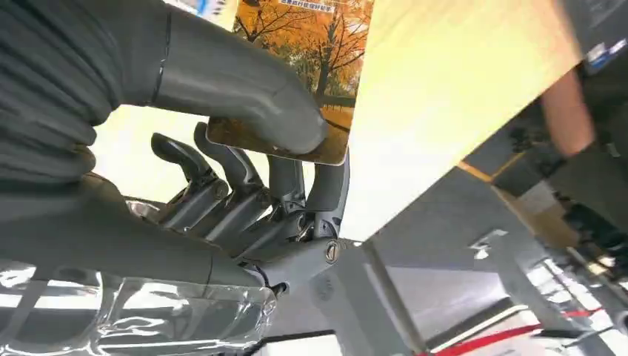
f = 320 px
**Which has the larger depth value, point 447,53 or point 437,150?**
point 437,150

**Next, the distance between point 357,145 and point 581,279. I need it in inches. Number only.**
73.3

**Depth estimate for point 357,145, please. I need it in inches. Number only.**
16.2

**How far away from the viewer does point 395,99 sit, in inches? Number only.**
14.9

